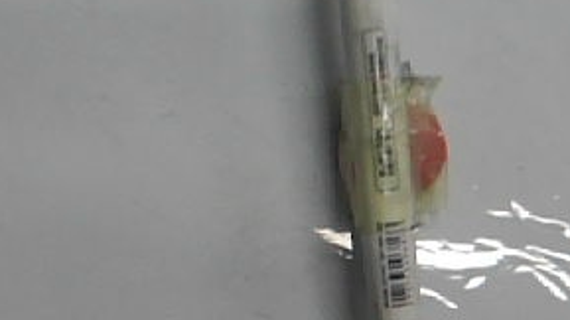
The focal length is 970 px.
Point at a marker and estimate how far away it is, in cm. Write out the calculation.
Location: (377, 166)
Endpoints: (342, 173), (411, 169)
Size in the image = √((411 - 342)² + (173 - 169)²) = 69 px
Real size ≈ 1.9 cm
Distance = focal length × real size / size in the image = 970 × 1.9 / 69 = 26.7 cm
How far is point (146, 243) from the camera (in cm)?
28.6
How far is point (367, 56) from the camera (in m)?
0.256
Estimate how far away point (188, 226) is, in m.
0.285
